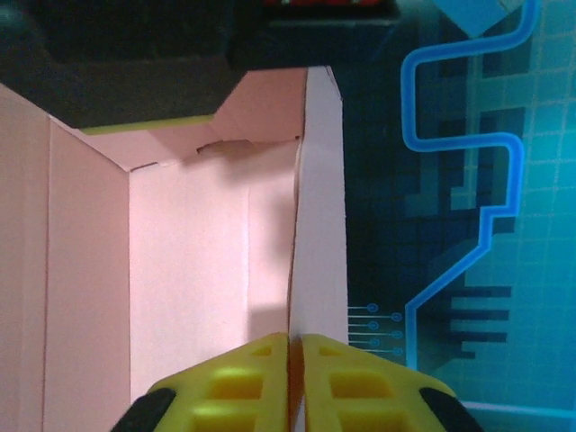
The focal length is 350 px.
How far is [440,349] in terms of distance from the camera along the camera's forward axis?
0.602 meters

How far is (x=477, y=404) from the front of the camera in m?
0.625

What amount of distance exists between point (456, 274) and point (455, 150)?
195 millimetres

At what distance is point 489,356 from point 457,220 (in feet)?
0.837

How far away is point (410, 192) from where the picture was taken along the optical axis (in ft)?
1.687

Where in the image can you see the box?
(190, 271)

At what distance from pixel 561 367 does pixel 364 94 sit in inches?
20.97

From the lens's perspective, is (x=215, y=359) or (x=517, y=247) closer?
(x=215, y=359)

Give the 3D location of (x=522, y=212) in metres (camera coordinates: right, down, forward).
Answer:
(0.325, -0.009, 0.487)

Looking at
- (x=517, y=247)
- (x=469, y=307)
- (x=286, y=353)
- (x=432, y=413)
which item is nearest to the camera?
(x=432, y=413)

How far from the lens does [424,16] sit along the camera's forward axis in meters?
0.430

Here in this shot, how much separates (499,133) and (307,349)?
48.7cm

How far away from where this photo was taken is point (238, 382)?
2.86 inches

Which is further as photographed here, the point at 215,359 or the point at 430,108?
the point at 430,108

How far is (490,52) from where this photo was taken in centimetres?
42.8

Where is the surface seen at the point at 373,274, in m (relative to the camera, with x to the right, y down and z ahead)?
(0.137, 0.091, 0.578)

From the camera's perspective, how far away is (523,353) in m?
0.566

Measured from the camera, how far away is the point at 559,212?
476 millimetres
